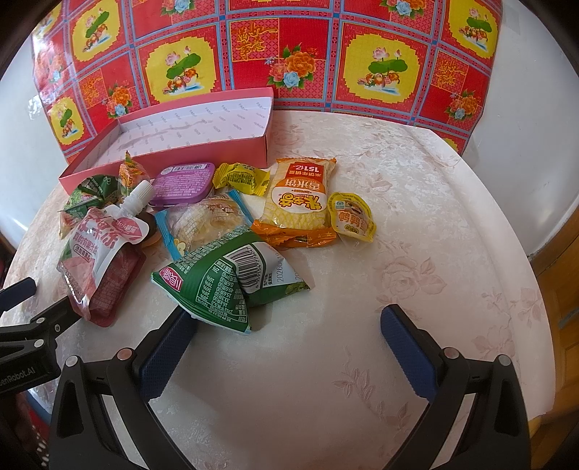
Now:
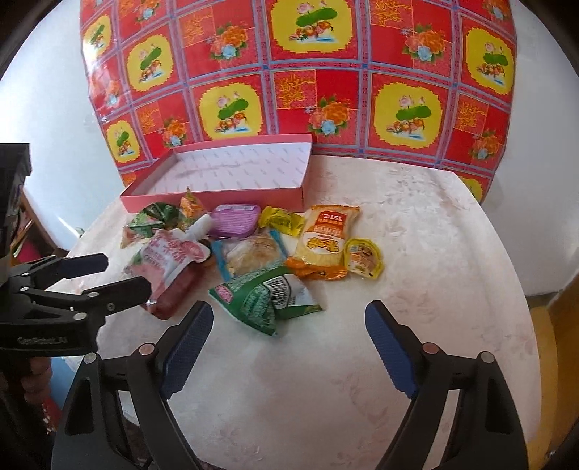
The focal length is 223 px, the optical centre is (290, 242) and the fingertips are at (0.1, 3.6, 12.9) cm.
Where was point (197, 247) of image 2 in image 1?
[134, 224]
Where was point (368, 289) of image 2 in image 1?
[362, 256]
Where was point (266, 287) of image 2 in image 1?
[229, 262]
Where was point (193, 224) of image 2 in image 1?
[129, 195]
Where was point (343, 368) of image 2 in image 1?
[347, 363]
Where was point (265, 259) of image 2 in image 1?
[224, 227]
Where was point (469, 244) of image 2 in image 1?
[463, 202]
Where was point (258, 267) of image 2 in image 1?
[216, 237]
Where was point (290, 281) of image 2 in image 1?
[263, 251]
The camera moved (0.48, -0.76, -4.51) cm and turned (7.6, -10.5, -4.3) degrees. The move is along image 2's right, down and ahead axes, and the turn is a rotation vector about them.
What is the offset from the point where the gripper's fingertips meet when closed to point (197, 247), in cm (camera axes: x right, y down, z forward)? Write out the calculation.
In image 1: (134, 224)
Lens distortion: too large to triangulate
Depth by eye ≈ 17.8 cm
Right of the camera ≈ -7.9 cm
Down from the camera ≈ 0.4 cm
Offset = (right, down, depth) − fingertips = (-7.9, 0.4, 17.8) − (0.1, 3.6, 12.9) = (-8.0, -3.2, 4.9) cm
Is that point where the fingertips would close? no
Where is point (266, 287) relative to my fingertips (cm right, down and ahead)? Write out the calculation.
In image 1: (229, 262)
Lens distortion: small
Corrected for the turn = (229, 262) rotated by (-7.6, 10.5, 4.3) degrees = (268, 288)
Disparity in x = 268 − 266 = 2 px, too small to triangulate
Depth by eye ≈ 13.4 cm
Right of the camera = (x − centre x) × depth ÷ focal length = (266 − 290) × 13.4 ÷ 223 = -1.4 cm
Down from the camera = (y − centre y) × depth ÷ focal length = (287 − 242) × 13.4 ÷ 223 = 2.7 cm
Offset = (right, down, depth) − fingertips = (-1.4, 2.7, 13.4) − (0.1, 3.6, 12.9) = (-1.5, -0.9, 0.5) cm
Is that point where the fingertips would close? maybe
